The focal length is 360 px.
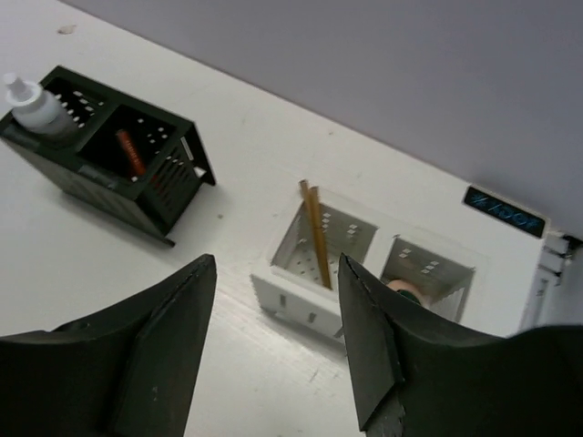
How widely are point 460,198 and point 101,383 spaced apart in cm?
51.0

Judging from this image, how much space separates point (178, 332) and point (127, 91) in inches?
22.51

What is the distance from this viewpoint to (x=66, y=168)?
1.170 ft

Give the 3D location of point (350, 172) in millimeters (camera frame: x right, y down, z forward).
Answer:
(83, -73, 506)

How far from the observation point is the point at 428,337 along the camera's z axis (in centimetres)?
6.7

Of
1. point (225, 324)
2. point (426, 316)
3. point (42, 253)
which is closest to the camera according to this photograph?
point (426, 316)

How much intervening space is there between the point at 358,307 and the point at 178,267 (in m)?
0.378

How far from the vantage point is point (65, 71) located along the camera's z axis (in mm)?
407

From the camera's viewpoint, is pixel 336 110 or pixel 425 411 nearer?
pixel 425 411

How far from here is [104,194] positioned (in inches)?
14.68

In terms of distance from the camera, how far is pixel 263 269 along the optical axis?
1.022 ft

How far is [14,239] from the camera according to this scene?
1.510 ft

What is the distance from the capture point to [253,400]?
0.386m

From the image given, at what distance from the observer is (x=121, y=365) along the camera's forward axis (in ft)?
0.220

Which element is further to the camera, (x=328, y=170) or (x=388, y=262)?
(x=328, y=170)

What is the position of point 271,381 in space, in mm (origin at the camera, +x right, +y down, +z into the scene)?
(-23, 175, 394)

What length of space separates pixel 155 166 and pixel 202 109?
0.753ft

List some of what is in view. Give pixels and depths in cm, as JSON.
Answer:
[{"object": "white box", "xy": [284, 295], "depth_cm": 32.0}]
